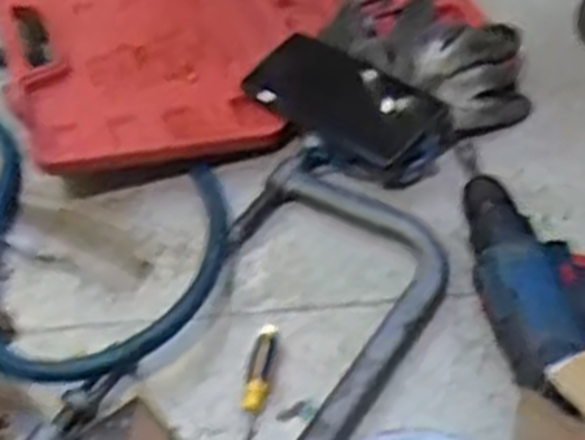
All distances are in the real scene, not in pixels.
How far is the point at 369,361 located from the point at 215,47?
0.35 meters

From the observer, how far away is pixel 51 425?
24.82 inches

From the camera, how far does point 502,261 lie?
656 millimetres

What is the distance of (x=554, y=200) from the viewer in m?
0.75

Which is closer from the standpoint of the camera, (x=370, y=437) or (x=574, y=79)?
(x=370, y=437)

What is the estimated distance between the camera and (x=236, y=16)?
91.6cm

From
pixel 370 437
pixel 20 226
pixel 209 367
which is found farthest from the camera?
pixel 20 226

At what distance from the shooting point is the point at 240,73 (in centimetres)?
84.7

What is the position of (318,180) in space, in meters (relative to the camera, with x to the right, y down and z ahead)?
(0.019, -0.029, 0.768)

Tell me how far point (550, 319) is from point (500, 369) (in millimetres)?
55

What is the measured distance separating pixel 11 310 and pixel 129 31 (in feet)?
0.94

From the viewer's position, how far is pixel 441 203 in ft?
2.50

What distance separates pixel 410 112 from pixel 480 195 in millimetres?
93

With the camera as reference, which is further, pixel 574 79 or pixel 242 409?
pixel 574 79

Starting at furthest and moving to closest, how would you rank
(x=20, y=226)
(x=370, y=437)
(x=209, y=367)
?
(x=20, y=226) > (x=209, y=367) > (x=370, y=437)

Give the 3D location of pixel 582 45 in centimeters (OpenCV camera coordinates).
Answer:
(23.7, -14.2, 84.2)

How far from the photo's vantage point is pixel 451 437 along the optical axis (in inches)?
24.08

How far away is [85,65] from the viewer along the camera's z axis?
866 millimetres

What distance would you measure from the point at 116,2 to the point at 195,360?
38.5 cm

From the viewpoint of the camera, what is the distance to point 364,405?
64.0 centimetres

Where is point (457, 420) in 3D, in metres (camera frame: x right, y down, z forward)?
(0.101, 0.123, 0.636)

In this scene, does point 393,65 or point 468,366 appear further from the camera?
point 393,65

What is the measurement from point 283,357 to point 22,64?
12.97 inches
